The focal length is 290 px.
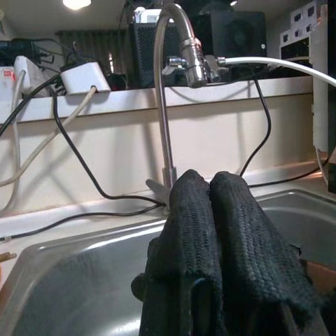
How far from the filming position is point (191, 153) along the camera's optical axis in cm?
60.9

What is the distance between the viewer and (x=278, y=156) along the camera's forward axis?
65.1 cm

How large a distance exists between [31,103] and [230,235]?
1.644ft

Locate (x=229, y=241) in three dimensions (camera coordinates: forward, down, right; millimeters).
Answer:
(63, 17, 14)

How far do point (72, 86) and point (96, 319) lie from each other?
1.239 feet

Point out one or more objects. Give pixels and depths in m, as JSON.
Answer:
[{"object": "faucet", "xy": [164, 104], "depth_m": 0.506}]

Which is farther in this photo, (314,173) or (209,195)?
(314,173)

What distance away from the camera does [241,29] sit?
0.605 m

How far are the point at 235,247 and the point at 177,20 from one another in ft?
1.166

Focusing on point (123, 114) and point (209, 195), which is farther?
point (123, 114)

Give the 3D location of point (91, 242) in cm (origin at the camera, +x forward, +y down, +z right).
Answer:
(47.1, 12.2, -12.4)

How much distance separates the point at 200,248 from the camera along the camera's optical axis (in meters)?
0.060

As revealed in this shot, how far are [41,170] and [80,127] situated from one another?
0.352 feet

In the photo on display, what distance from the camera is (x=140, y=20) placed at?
61.0cm

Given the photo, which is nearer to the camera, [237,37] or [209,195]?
[209,195]

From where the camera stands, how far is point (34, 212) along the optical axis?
0.546 meters

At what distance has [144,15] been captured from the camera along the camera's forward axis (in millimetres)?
606

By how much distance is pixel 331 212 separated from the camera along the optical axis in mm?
479
